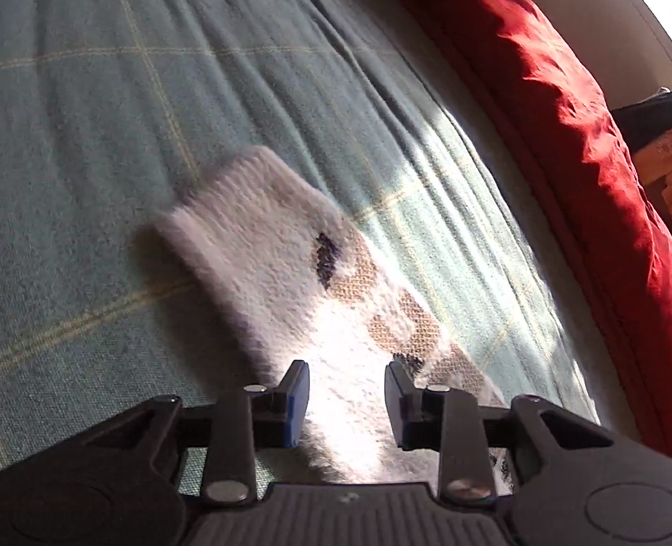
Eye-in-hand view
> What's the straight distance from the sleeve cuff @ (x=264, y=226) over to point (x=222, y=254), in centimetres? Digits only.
3.5
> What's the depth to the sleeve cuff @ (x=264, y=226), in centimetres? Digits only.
22.7
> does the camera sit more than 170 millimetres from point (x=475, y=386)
yes
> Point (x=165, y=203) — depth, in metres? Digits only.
0.201
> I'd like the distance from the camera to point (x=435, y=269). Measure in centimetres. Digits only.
32.4
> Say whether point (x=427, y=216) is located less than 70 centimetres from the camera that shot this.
yes
